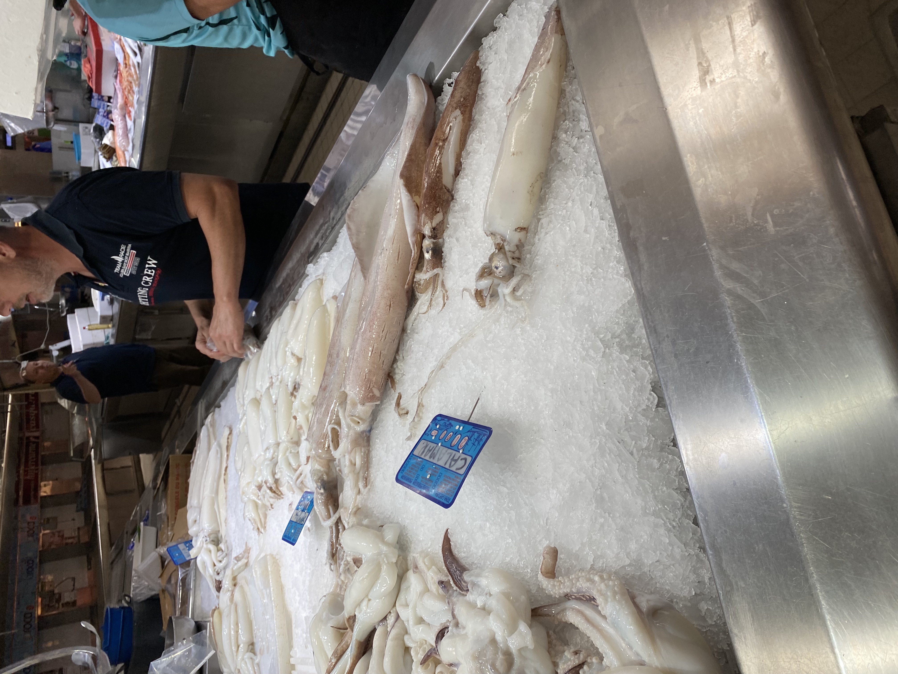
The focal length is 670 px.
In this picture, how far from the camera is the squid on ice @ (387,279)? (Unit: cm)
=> 95.9 centimetres
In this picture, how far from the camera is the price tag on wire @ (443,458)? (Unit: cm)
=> 79.5 centimetres
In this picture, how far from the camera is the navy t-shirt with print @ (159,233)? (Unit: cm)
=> 158.8 centimetres
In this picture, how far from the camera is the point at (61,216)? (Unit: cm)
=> 156.9 centimetres
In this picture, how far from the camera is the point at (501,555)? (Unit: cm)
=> 78.5 centimetres
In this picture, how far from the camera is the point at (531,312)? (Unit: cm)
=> 79.5 centimetres
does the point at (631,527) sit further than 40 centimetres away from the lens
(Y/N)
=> Y
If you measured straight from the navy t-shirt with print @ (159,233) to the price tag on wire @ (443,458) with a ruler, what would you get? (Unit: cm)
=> 111.8 centimetres
